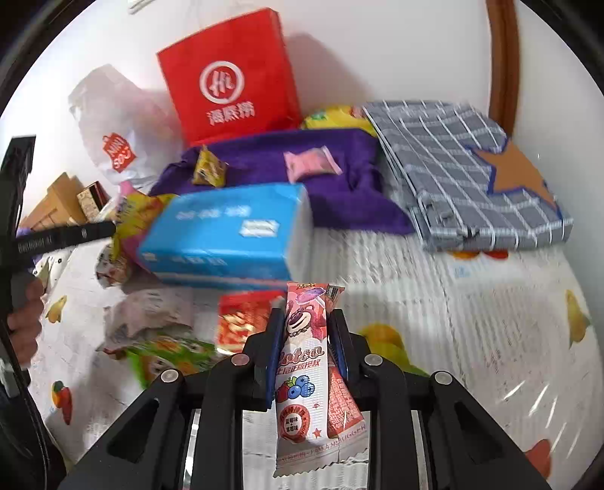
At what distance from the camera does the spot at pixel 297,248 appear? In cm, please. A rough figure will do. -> 18 centimetres.
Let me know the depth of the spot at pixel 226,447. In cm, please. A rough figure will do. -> 4 centimetres.
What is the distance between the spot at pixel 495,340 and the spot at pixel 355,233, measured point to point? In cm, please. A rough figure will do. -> 17 centimetres.
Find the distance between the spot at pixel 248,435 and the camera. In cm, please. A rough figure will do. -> 12 centimetres.
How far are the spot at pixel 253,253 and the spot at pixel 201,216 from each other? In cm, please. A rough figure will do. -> 7 centimetres.
